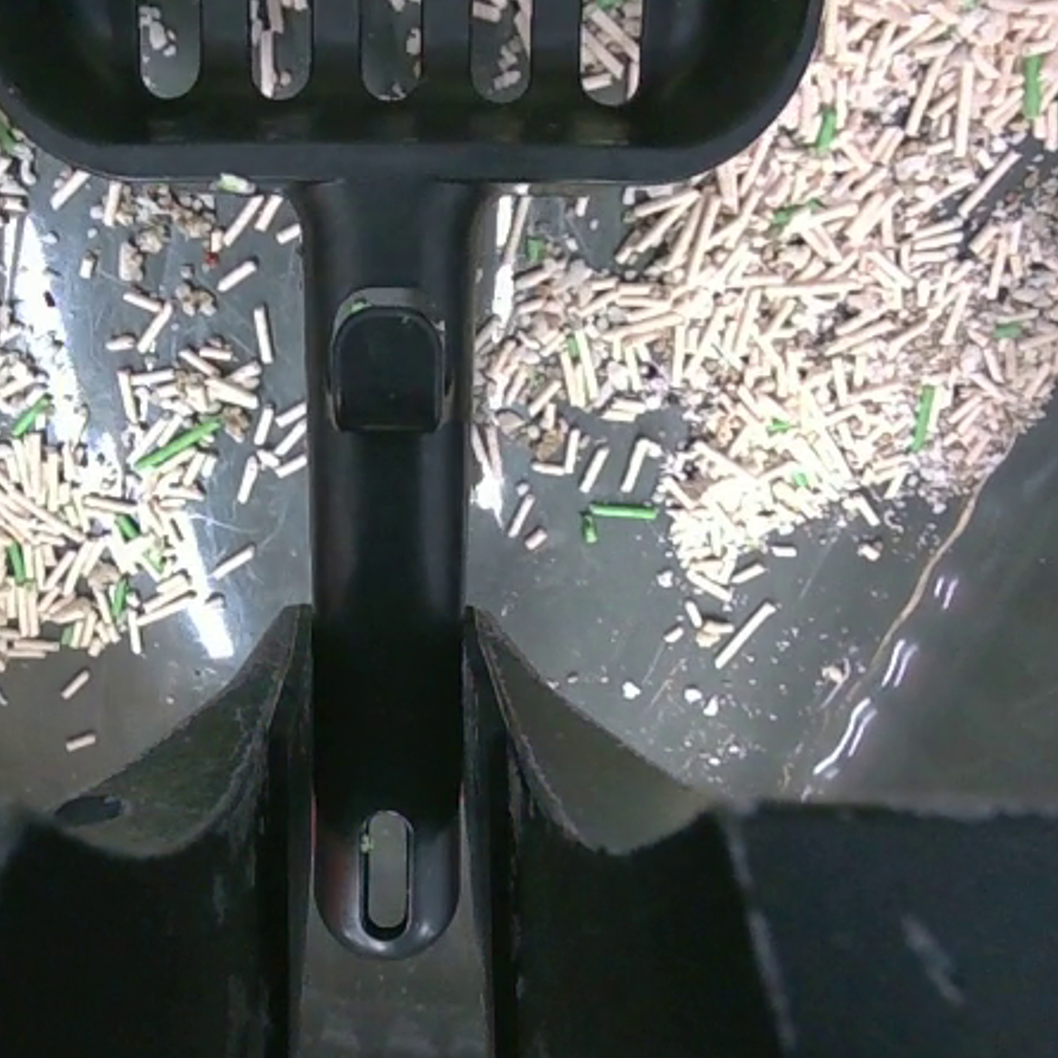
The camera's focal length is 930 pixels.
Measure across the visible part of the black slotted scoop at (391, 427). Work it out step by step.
Physical size ~ 10.9 cm
Edge pixels: (391, 101), (391, 956)
Size in pixels = 956 - 101 = 855 px
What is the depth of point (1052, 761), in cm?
15.9
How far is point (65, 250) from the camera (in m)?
0.153
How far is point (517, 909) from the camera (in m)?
0.080
